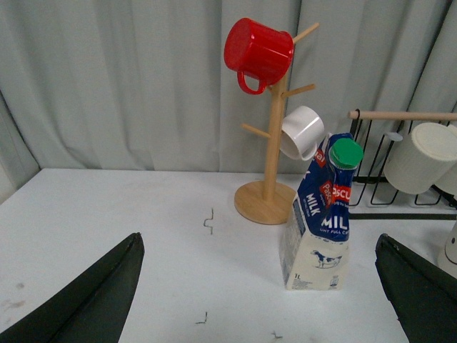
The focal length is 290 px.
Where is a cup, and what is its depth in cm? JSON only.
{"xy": [258, 50], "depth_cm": 35.0}
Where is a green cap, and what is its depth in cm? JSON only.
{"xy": [346, 153], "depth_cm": 28.3}
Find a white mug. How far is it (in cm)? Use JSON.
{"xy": [425, 153], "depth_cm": 40.9}
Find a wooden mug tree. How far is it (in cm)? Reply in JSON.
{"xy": [262, 201], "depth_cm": 52.4}
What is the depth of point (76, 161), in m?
0.628
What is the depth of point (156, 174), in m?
0.630
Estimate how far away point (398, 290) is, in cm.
8.8
